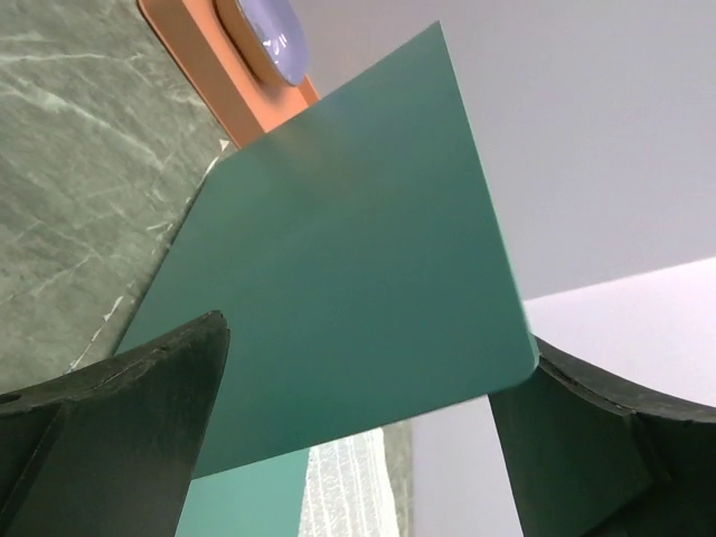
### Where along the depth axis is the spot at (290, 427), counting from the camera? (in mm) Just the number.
133

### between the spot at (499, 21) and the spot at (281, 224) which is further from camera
spot at (499, 21)

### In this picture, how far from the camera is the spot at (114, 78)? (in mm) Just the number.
337

